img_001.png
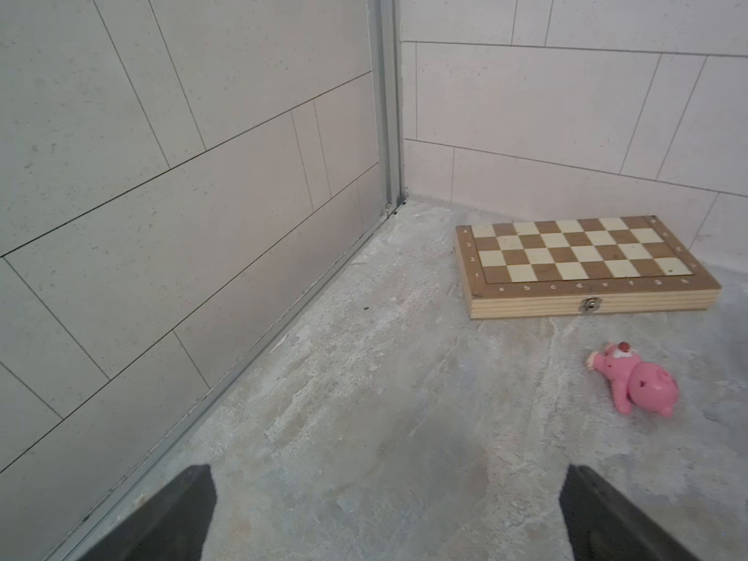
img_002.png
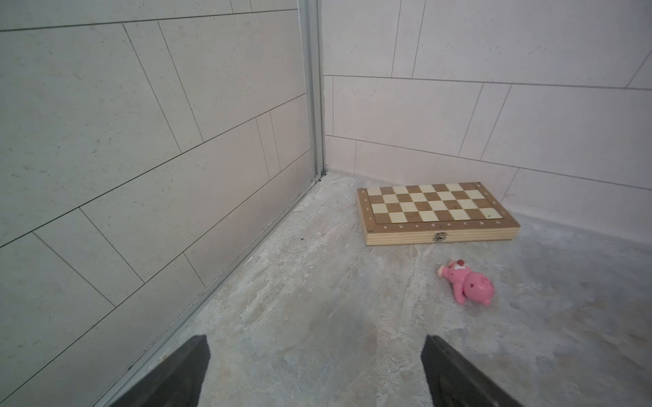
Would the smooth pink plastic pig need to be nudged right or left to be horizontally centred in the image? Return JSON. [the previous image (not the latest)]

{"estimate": "left"}

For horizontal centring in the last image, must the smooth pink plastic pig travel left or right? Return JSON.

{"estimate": "left"}

